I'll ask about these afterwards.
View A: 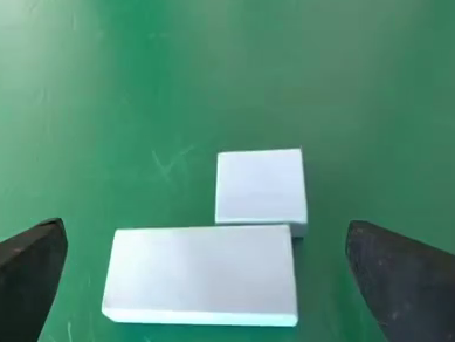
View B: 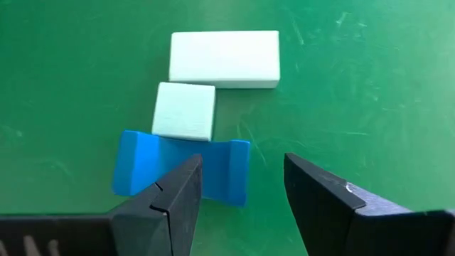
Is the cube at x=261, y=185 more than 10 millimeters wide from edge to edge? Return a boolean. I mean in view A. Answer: True
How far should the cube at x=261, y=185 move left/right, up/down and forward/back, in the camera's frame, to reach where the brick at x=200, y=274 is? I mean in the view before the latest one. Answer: 21 millimeters to the left; 26 millimeters down; 13 millimeters back
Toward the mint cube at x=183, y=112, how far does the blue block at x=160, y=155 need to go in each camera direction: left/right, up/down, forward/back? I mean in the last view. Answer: 12 millimeters to the right; 23 millimeters up; 4 millimeters forward
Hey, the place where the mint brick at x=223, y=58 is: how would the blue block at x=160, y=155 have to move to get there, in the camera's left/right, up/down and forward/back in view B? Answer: 34 millimeters to the right; 53 millimeters up; 9 millimeters forward
